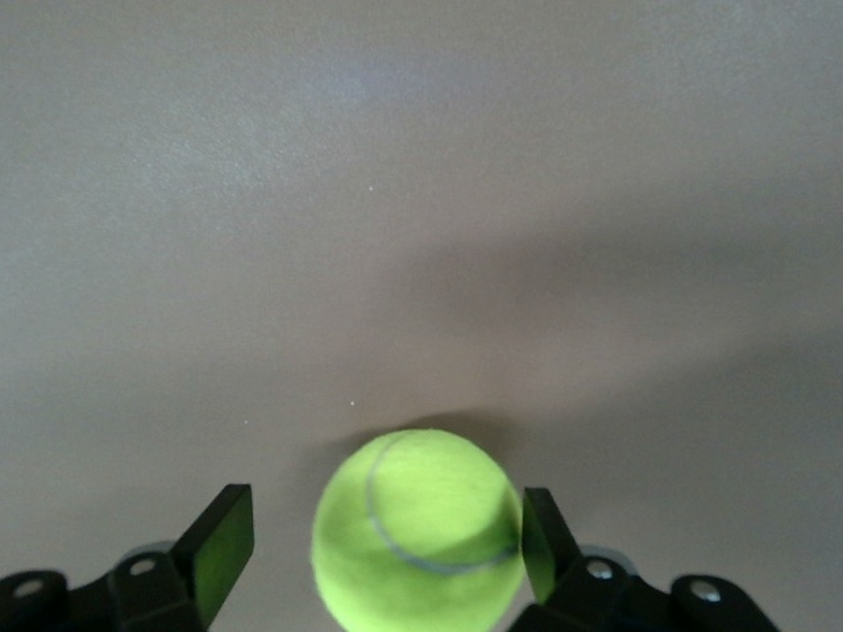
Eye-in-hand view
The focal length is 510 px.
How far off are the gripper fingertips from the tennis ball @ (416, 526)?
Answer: about 3.2cm
